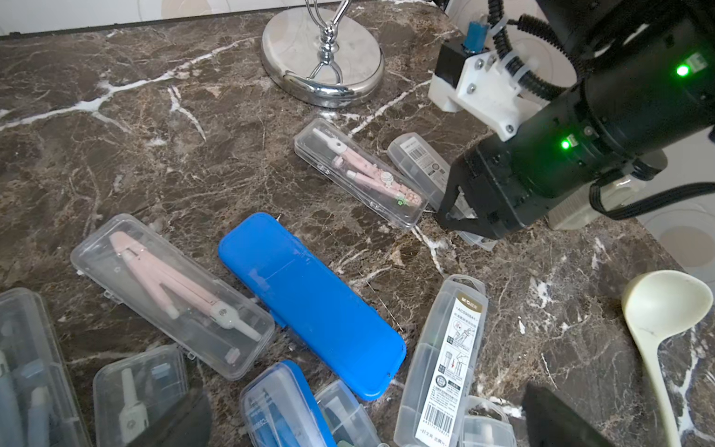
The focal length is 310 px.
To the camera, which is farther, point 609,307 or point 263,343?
point 609,307

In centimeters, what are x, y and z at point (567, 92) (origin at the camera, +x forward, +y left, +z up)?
(19.1, -13.0, 7.5)

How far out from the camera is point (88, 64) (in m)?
0.305

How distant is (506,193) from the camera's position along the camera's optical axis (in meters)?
0.222

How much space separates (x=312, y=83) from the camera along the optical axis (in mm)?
338

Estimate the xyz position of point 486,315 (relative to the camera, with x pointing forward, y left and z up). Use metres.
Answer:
(0.278, -0.117, -0.078)

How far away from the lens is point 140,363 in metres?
0.195

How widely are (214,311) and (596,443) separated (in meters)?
0.216

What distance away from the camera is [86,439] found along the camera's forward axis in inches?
6.94

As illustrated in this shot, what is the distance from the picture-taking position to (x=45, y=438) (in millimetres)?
172

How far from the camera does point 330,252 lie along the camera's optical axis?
10.70 inches

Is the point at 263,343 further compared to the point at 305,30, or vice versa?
the point at 305,30

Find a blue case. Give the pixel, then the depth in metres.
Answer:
(309, 303), 0.229 metres

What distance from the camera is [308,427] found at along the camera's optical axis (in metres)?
0.170

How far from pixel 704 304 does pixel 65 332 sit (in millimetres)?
520

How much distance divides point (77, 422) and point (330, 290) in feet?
0.526

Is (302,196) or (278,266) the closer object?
(278,266)

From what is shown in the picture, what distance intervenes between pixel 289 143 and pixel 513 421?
0.302 meters
